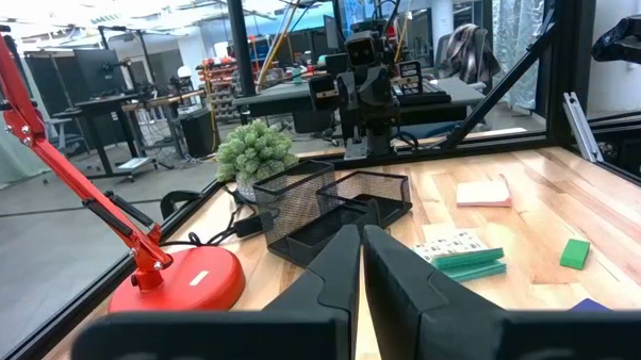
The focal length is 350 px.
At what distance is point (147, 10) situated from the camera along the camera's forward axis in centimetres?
409.9

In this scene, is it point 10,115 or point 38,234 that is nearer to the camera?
point 10,115

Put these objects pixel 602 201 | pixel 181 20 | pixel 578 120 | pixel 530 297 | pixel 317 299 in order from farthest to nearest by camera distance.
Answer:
pixel 181 20 → pixel 578 120 → pixel 602 201 → pixel 530 297 → pixel 317 299

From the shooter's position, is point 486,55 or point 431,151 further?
point 486,55

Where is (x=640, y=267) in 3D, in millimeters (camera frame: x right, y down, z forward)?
(323, 89, 336)

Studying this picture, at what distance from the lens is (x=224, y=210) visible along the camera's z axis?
619mm

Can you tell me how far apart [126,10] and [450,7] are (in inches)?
148.13

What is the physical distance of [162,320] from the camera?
3.6cm

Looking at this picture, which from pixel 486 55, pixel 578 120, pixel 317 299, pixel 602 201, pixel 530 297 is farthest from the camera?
pixel 486 55

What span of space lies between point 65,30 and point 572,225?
5.223 m

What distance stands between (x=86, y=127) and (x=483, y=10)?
455.1cm

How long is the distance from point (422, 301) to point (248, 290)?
0.377 metres

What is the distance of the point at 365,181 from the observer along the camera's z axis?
56.5 cm

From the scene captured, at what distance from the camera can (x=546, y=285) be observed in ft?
1.102

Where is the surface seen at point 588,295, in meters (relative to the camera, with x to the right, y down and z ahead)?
(0.253, 0.109, 0.316)

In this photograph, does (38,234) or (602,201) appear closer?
(602,201)

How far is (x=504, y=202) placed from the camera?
0.491 metres

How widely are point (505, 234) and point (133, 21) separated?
4869 mm

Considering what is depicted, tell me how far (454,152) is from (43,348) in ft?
2.278

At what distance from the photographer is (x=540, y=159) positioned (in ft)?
1.981

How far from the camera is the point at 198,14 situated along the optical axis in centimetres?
416.3

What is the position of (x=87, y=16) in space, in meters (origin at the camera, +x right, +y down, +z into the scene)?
(-2.715, -1.908, 4.042)

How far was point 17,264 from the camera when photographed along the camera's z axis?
2159 mm
